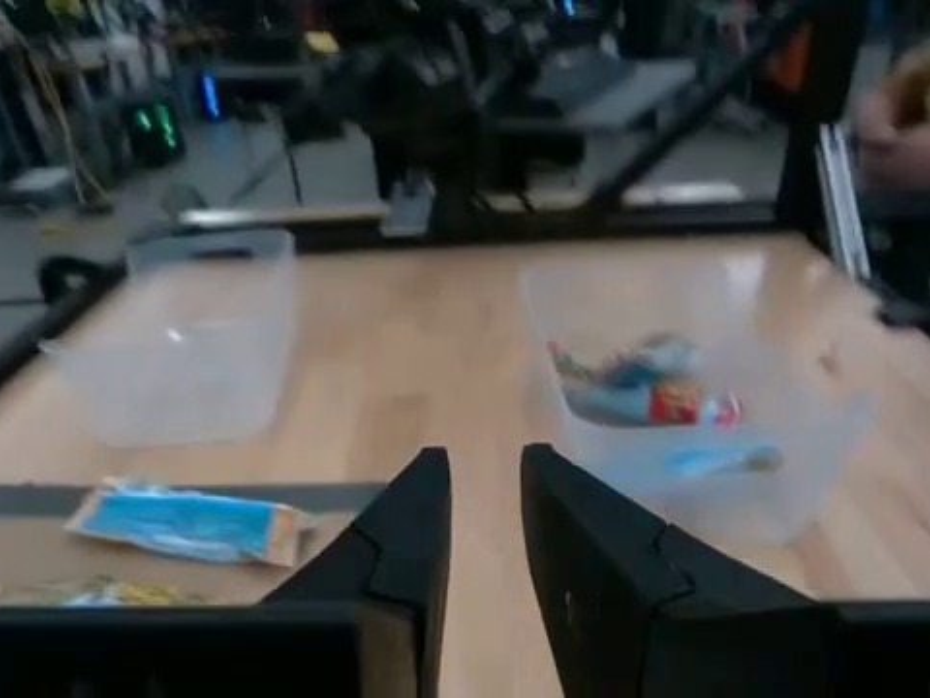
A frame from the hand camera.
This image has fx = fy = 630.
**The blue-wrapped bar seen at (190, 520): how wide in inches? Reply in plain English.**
A gripper closing on the blue-wrapped bar seen at (190, 520) needs an opening of about 1.4 inches.

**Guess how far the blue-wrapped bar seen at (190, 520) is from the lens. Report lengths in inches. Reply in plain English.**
Seen from the camera, the blue-wrapped bar seen at (190, 520) lies at a depth of 13.5 inches.

